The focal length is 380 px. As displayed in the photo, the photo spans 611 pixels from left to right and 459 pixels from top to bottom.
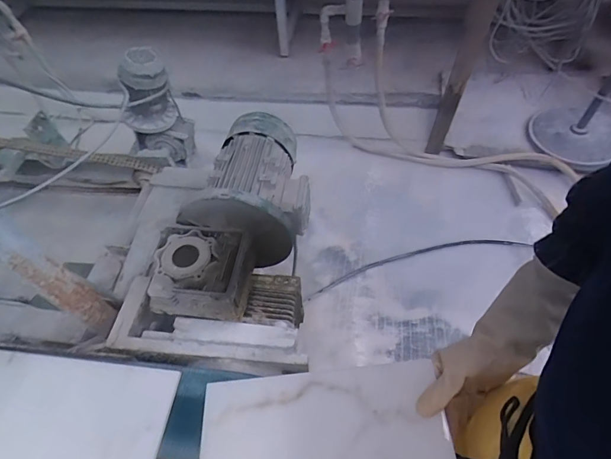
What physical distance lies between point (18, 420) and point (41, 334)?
27.4cm

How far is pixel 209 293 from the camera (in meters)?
0.524

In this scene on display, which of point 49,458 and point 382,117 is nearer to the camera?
point 49,458

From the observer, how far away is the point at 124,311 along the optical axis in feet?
2.071

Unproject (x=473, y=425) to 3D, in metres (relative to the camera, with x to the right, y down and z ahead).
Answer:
(0.202, 0.235, 0.451)

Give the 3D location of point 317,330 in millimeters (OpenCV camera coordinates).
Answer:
(43, 353, 1324)

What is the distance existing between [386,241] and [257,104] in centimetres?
102.2

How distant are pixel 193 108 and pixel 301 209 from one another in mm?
1672

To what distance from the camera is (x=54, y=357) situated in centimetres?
54.2

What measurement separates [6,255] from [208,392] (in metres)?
0.303

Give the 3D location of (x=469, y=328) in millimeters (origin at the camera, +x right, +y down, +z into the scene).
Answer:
(566, 341, 1300)

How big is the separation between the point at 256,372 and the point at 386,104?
66.52 inches

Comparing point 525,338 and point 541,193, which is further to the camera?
point 541,193

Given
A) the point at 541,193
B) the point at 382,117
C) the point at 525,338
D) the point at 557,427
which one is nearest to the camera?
the point at 557,427

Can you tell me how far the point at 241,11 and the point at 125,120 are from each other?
93.5 centimetres

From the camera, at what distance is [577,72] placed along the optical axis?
1.503m

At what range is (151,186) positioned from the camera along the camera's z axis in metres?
1.101

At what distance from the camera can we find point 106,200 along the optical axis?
63.48 inches

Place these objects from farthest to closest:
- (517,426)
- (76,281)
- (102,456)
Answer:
(76,281)
(102,456)
(517,426)

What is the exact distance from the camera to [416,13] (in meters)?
2.189

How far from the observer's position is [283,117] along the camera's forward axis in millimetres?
2116

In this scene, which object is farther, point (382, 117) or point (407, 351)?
point (382, 117)

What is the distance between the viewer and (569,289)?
39.3 cm
